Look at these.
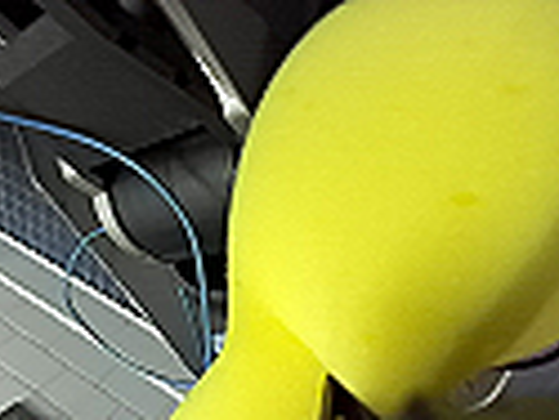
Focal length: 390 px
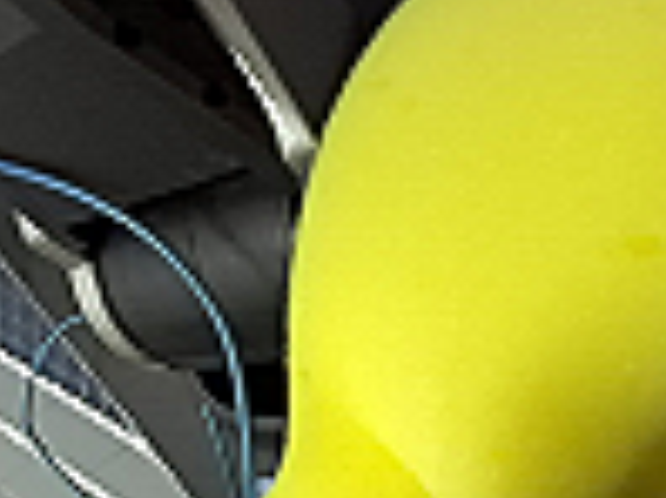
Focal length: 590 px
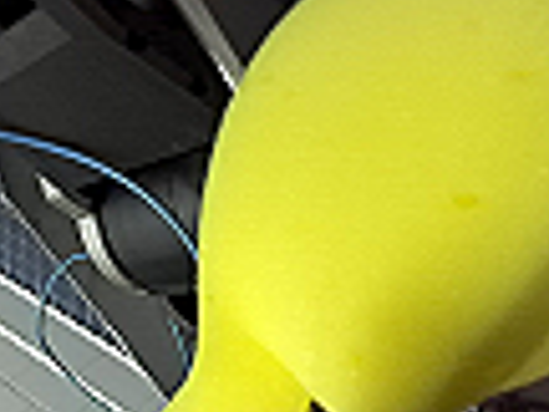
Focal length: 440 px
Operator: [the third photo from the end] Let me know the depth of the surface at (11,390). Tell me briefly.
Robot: 82.8cm or so.
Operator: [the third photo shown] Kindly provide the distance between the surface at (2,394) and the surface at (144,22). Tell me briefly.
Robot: Approximately 93.5cm.
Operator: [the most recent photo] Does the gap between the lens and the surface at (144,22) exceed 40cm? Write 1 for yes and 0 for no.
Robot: 0
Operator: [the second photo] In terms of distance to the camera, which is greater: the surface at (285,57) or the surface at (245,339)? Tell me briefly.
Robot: I think the surface at (245,339).
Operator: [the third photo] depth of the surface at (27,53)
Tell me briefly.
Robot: About 18.9cm.
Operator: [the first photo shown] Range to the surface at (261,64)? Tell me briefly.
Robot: The surface at (261,64) sits about 23.2cm away.
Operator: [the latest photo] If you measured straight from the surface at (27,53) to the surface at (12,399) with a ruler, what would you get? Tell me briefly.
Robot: Close to 88.9cm.
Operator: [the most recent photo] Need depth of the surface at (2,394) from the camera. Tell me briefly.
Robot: Roughly 85.6cm.
